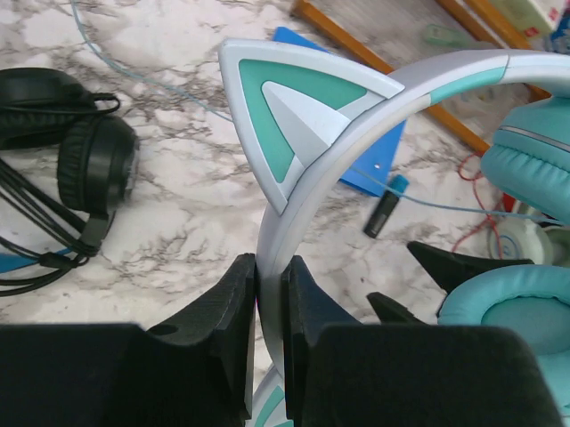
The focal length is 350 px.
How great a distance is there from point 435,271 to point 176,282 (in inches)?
12.17

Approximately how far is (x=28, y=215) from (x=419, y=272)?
0.533 metres

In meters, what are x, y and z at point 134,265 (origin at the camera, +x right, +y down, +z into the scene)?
(-0.181, 0.056, 0.408)

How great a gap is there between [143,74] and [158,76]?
0.016 m

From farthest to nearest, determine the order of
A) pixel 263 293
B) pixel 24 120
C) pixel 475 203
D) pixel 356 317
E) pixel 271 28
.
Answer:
pixel 475 203 → pixel 356 317 → pixel 271 28 → pixel 24 120 → pixel 263 293

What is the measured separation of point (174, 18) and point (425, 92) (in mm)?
415

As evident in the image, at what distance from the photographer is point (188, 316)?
8.1 centimetres

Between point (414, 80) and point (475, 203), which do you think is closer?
point (414, 80)

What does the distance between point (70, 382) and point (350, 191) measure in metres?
0.504

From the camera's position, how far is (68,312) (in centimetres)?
38.3

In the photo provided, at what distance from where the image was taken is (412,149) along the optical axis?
0.563m

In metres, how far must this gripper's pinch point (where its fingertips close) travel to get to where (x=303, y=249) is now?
0.346

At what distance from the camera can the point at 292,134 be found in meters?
0.107

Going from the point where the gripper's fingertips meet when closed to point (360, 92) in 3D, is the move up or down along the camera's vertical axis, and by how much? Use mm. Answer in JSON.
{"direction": "up", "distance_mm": 56}

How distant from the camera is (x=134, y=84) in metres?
0.401

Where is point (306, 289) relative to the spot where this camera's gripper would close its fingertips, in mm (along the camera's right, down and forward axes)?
(12, 2, -48)

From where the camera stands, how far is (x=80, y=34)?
0.378m

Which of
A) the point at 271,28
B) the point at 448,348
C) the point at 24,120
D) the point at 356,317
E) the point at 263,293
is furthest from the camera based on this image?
the point at 356,317

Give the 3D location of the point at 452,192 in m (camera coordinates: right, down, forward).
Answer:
(0.285, -0.044, 0.601)

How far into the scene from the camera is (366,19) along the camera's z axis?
519 millimetres

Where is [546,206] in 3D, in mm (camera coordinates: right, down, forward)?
(93, -4, 125)

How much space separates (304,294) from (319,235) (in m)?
0.408

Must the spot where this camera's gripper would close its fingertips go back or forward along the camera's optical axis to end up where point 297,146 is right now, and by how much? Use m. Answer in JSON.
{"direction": "back", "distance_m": 0.041}

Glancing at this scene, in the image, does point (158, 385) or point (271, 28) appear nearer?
point (158, 385)

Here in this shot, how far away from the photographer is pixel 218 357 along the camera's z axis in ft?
0.204

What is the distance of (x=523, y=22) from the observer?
1.337ft

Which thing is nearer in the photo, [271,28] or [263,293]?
[263,293]
